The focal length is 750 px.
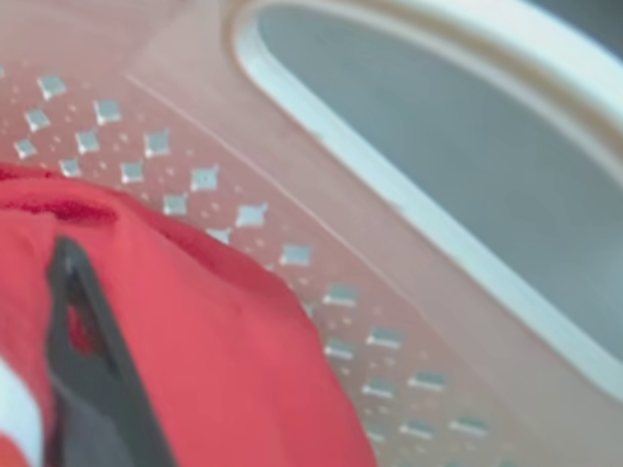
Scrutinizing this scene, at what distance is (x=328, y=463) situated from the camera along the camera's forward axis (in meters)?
0.131

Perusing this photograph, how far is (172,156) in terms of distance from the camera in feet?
0.478

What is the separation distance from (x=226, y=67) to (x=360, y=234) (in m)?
0.039

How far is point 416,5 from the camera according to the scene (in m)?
0.106

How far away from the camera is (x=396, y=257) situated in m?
0.145

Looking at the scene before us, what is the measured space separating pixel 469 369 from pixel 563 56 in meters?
0.067

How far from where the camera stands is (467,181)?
1.103ft

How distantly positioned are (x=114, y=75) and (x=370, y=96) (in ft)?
0.669

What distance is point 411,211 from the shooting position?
0.449ft

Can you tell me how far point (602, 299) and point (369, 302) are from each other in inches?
8.68

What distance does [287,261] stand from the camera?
154 mm

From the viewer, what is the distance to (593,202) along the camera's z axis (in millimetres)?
358

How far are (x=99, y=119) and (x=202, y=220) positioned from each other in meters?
0.030

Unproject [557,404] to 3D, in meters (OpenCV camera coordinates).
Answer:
(0.040, 0.029, 0.148)

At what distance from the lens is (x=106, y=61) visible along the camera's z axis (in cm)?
13.2

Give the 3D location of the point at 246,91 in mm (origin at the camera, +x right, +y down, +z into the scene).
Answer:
(-11, -24, 130)

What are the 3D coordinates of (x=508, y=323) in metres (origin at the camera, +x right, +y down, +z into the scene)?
(0.031, 0.015, 0.142)
